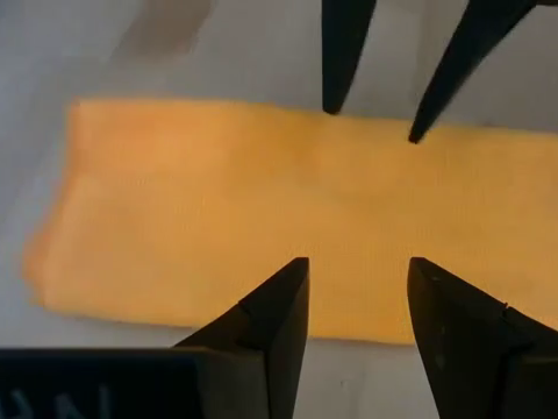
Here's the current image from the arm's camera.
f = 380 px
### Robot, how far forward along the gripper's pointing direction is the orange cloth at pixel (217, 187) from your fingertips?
About 7.4 cm

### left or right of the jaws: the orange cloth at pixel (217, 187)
Left

